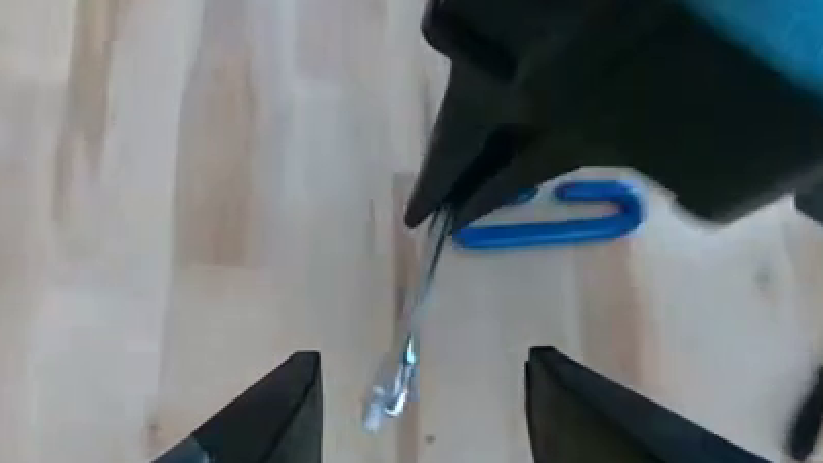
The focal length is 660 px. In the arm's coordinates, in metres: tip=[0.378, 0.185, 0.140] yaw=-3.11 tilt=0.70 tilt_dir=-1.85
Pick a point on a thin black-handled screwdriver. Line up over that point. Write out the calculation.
Thin black-handled screwdriver: at (815, 404)
Going straight down, the gripper lands at: (293, 427)
Offset right in the image ≈ 0.257 m
Offset up in the image ≈ 0.016 m
Image right, in the arm's axes = (cos(yaw), sin(yaw)) = (cos(-3.11), sin(-3.11)) = (-1.000, -0.032)
Image up, in the arm's axes = (-sin(yaw), cos(yaw)) = (0.032, -1.000)
Move = offset right × image right + offset up × image up = 0.257 × (-1.000, -0.032) + 0.016 × (0.032, -1.000) = (-0.256, -0.024) m
Goal = tip + move = (0.378, 0.185) + (-0.256, -0.024) = (0.122, 0.161) m
Length of the move = √((-0.256)² + (-0.024)²) = 0.257 m
Lined up before the move (within 0.02 m)? 0.257 ≥ 0.02, so no
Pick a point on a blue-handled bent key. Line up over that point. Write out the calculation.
Blue-handled bent key: at (549, 218)
Going straight down, the gripper lands at: (293, 427)
Offset right in the image ≈ 0.115 m
Offset up in the image ≈ 0.096 m
Image right, in the arm's axes = (cos(yaw), sin(yaw)) = (cos(-3.11), sin(-3.11)) = (-1.000, -0.032)
Image up, in the arm's axes = (-sin(yaw), cos(yaw)) = (0.032, -1.000)
Move = offset right × image right + offset up × image up = 0.115 × (-1.000, -0.032) + 0.096 × (0.032, -1.000) = (-0.112, -0.100) m
Goal = tip + move = (0.378, 0.185) + (-0.112, -0.100) = (0.266, 0.085) m
Length of the move = √((-0.112)² + (-0.100)²) = 0.150 m
Lined up before the move (within 0.02 m)? 0.150 ≥ 0.02, so no
